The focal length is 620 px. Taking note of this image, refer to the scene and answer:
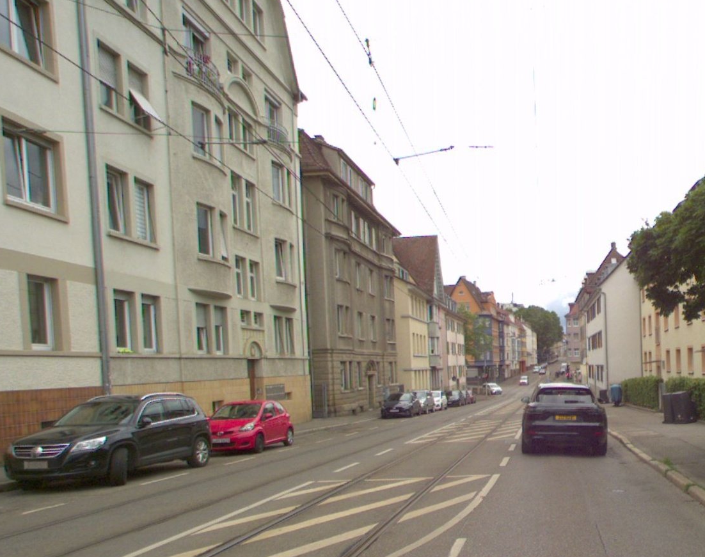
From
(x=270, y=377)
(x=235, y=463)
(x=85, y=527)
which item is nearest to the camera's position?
(x=85, y=527)

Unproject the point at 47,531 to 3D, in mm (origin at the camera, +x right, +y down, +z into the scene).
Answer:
(-3525, 3074, 8554)

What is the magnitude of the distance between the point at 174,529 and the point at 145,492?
3722 mm

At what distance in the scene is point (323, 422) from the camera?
29.6 metres

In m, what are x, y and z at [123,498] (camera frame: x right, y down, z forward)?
(-3.41, 3.45, 10.81)

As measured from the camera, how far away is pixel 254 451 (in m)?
17.9

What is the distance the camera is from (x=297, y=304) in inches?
1242

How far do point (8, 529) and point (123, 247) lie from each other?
12382mm

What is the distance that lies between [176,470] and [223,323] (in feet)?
36.6

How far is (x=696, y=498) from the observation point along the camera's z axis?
697cm

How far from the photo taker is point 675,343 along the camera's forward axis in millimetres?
32685

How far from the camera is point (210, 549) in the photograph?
21.7ft

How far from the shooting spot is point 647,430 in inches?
609

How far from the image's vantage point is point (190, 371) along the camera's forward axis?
2255 cm

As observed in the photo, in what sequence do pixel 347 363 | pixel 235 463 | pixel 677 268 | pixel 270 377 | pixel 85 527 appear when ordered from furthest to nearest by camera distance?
pixel 347 363
pixel 270 377
pixel 235 463
pixel 677 268
pixel 85 527

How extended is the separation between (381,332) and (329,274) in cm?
1120

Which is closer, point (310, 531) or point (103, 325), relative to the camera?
point (310, 531)

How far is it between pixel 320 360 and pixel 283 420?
16.6 m

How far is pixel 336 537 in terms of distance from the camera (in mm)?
6555

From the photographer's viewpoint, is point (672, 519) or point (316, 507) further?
point (316, 507)

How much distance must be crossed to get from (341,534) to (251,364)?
21.1 meters

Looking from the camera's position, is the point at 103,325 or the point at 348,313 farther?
the point at 348,313

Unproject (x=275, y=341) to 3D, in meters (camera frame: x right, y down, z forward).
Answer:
(-3.06, 2.83, 29.59)
